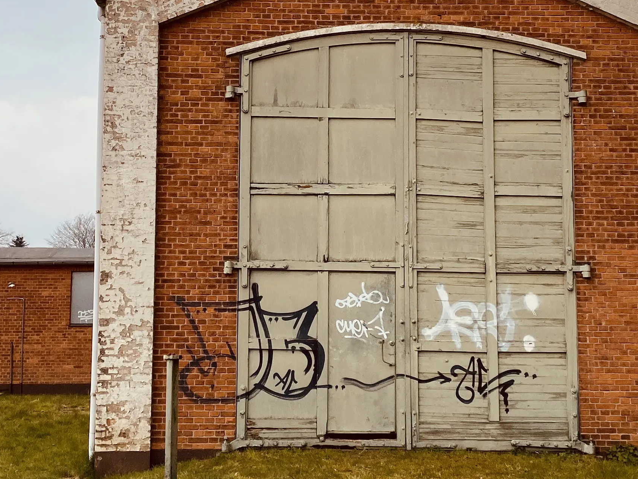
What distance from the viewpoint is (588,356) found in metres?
10.2

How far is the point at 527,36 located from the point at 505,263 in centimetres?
254

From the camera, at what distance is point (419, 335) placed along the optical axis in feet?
33.4

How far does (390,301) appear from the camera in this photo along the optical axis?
10.2 metres

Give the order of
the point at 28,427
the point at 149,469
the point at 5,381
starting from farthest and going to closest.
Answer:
the point at 5,381 > the point at 28,427 > the point at 149,469

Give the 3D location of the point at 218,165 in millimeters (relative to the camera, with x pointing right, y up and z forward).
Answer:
(-1091, 812, 10099)

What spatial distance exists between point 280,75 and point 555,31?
3109mm

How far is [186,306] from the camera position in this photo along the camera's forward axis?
32.6 feet

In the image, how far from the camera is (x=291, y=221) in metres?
10.2

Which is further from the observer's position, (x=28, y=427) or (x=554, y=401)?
(x=28, y=427)

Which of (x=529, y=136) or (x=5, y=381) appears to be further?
(x=5, y=381)

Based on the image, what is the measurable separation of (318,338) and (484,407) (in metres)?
1.90

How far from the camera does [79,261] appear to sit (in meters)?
20.7

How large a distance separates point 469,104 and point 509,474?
3944mm

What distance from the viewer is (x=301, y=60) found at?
10330mm

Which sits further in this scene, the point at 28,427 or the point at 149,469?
the point at 28,427

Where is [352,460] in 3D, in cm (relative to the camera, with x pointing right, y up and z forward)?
(33, -221, 952)

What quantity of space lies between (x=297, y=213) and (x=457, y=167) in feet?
6.02

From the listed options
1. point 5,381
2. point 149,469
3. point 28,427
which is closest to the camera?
point 149,469

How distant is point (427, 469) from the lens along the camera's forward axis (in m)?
9.19

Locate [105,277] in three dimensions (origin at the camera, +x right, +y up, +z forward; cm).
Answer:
(-224, -40, 973)

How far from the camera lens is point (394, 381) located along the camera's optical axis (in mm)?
10118

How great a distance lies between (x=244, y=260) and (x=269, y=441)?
1.92m
